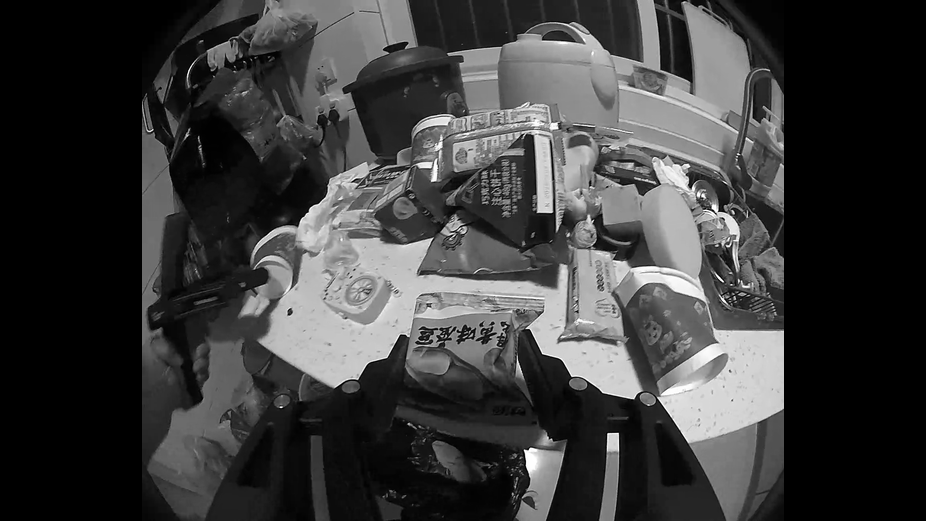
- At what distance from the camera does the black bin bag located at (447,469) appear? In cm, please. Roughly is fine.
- Roughly 63 cm.
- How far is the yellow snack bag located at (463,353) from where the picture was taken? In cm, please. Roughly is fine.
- Roughly 10 cm.
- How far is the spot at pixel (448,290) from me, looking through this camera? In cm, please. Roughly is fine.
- Roughly 20 cm.
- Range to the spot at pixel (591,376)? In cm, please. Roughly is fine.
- Roughly 14 cm.
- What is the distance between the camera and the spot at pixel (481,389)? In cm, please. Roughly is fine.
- Roughly 9 cm.
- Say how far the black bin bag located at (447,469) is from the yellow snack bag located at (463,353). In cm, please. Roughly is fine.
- Roughly 81 cm.
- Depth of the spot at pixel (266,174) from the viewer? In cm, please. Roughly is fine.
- Roughly 40 cm.
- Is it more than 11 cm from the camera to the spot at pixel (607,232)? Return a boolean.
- True
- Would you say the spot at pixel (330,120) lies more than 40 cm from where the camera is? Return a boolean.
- True
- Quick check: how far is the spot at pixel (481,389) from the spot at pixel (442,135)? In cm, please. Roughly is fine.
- Roughly 28 cm.
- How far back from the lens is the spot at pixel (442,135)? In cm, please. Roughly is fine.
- Roughly 26 cm.
